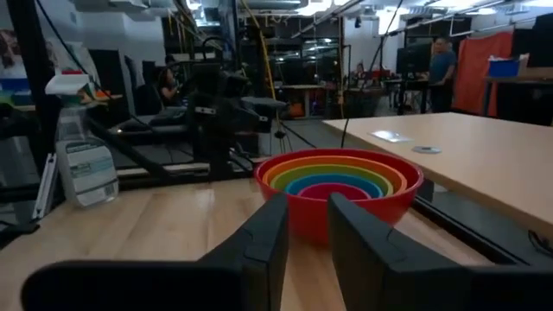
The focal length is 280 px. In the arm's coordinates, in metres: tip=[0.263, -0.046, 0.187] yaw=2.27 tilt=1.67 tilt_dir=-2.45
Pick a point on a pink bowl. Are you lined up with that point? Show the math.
Pink bowl: at (317, 191)
Going straight down, the gripper lands: below the picture
Error right in the picture ≈ 0.052 m
Error up in the picture ≈ 0.359 m
Picture right, in the arm's axes = (cos(yaw), sin(yaw)) = (cos(2.27), sin(2.27)) = (-0.644, 0.765)
Picture up, in the arm's axes = (-sin(yaw), cos(yaw)) = (-0.765, -0.644)
Move = error right × picture right + error up × picture up = 0.052 × (-0.644, 0.765) + 0.359 × (-0.765, -0.644) = (-0.308, -0.191) m
Goal = tip + move = (0.263, -0.046) + (-0.308, -0.191) = (-0.045, -0.237) m
Length of the move = √((-0.308)² + (-0.191)²) = 0.362 m
Lined up (within 0.02 m)? 0.362 ≥ 0.02, so no
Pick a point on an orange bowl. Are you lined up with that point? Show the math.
Orange bowl: at (371, 165)
Going straight down, the gripper lands: below the picture
Error right in the picture ≈ 0.152 m
Error up in the picture ≈ 0.378 m
Picture right, in the arm's axes = (cos(yaw), sin(yaw)) = (cos(2.27), sin(2.27)) = (-0.644, 0.765)
Picture up, in the arm's axes = (-sin(yaw), cos(yaw)) = (-0.765, -0.644)
Move = error right × picture right + error up × picture up = 0.152 × (-0.644, 0.765) + 0.378 × (-0.765, -0.644) = (-0.387, -0.127) m
Goal = tip + move = (0.263, -0.046) + (-0.387, -0.127) = (-0.124, -0.173) m
Length of the move = √((-0.387)² + (-0.127)²) = 0.407 m
Lined up (within 0.02 m)? 0.407 ≥ 0.02, so no
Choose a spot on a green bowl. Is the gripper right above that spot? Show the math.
Green bowl: at (295, 174)
Going straight down, the gripper lands: below the picture
Error right in the picture ≈ 0.016 m
Error up in the picture ≈ 0.395 m
Picture right, in the arm's axes = (cos(yaw), sin(yaw)) = (cos(2.27), sin(2.27)) = (-0.644, 0.765)
Picture up, in the arm's axes = (-sin(yaw), cos(yaw)) = (-0.765, -0.644)
Move = error right × picture right + error up × picture up = 0.016 × (-0.644, 0.765) + 0.395 × (-0.765, -0.644) = (-0.312, -0.242) m
Goal = tip + move = (0.263, -0.046) + (-0.312, -0.242) = (-0.049, -0.288) m
Length of the move = √((-0.312)² + (-0.242)²) = 0.395 m
Lined up (within 0.02 m)? 0.395 ≥ 0.02, so no
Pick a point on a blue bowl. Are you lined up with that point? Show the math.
Blue bowl: at (365, 185)
Going straight down, the gripper lands: below the picture
Error right in the picture ≈ 0.130 m
Error up in the picture ≈ 0.340 m
Picture right, in the arm's axes = (cos(yaw), sin(yaw)) = (cos(2.27), sin(2.27)) = (-0.644, 0.765)
Picture up, in the arm's axes = (-sin(yaw), cos(yaw)) = (-0.765, -0.644)
Move = error right × picture right + error up × picture up = 0.130 × (-0.644, 0.765) + 0.340 × (-0.765, -0.644) = (-0.344, -0.120) m
Goal = tip + move = (0.263, -0.046) + (-0.344, -0.120) = (-0.081, -0.166) m
Length of the move = √((-0.344)² + (-0.120)²) = 0.364 m
Lined up (within 0.02 m)? 0.364 ≥ 0.02, so no
